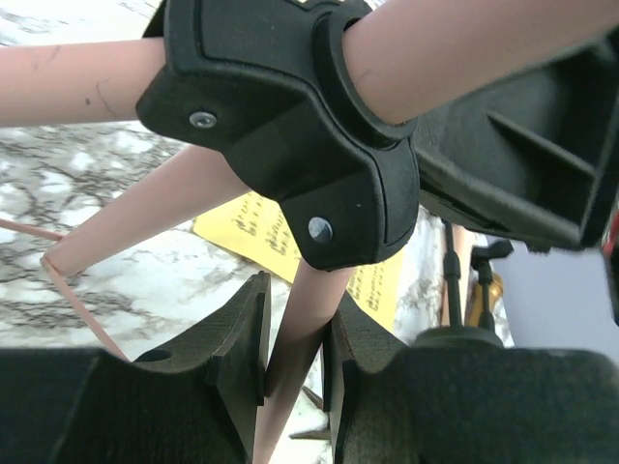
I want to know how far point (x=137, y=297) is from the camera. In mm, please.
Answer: Close to 273 millimetres.
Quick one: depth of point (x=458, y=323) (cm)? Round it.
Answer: Estimated at 50 centimetres.
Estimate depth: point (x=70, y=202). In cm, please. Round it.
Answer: 25 centimetres from the camera.
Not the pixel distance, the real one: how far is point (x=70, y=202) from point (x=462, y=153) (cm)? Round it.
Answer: Around 25 centimetres.
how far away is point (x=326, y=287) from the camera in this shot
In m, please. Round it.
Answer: That's 0.09 metres.
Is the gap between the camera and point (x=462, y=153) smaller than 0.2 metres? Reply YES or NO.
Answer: YES
